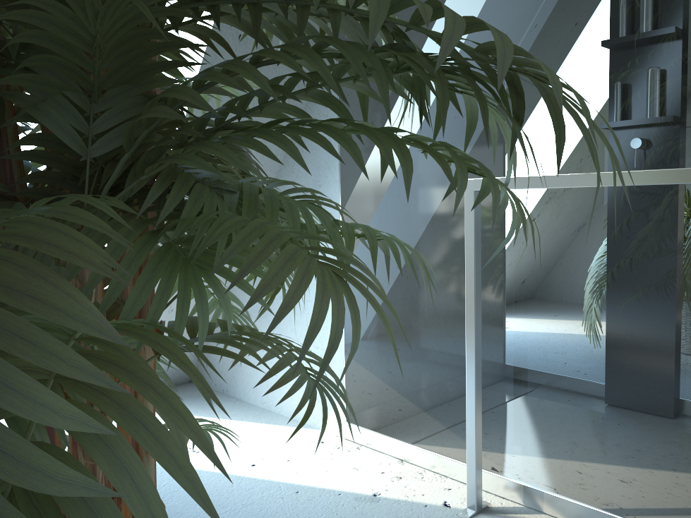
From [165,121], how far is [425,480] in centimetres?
151

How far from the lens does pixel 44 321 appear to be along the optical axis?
1.62 feet

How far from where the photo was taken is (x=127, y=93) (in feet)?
1.83

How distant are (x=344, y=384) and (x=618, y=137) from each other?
118 cm

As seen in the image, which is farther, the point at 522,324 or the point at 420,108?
the point at 522,324

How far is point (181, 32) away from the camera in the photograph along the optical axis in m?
1.88

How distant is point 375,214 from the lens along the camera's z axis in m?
1.97

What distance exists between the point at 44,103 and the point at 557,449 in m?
1.45

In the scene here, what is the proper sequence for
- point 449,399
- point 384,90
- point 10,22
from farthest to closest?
point 449,399 → point 10,22 → point 384,90

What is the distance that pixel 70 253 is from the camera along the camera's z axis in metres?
0.30

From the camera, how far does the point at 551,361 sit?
157cm

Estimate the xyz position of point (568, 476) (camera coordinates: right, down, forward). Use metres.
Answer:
(0.56, 0.54, 1.57)

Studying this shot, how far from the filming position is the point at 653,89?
4.42 ft

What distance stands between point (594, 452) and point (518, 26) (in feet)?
3.48

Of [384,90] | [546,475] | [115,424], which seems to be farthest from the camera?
[115,424]

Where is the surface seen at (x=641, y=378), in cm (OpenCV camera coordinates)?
(67, 27, 142)

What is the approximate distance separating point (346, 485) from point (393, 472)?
0.16 metres

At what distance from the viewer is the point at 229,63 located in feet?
1.56

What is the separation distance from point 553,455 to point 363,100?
4.24 feet

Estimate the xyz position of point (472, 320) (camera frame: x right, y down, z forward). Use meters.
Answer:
(0.32, 0.15, 1.58)

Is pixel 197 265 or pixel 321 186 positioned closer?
pixel 197 265

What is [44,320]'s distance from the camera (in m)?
0.49

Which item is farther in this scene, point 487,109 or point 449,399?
point 449,399
